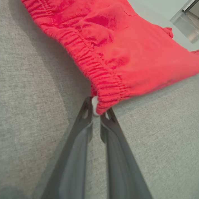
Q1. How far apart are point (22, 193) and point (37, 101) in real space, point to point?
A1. 5.3cm

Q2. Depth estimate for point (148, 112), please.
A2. 14.8cm

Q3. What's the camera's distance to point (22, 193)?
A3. 7.0cm

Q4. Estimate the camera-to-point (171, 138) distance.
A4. 15.3cm

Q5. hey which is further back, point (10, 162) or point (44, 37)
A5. point (44, 37)

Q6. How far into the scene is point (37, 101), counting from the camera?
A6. 9.1cm

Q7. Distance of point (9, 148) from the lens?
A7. 7.3cm

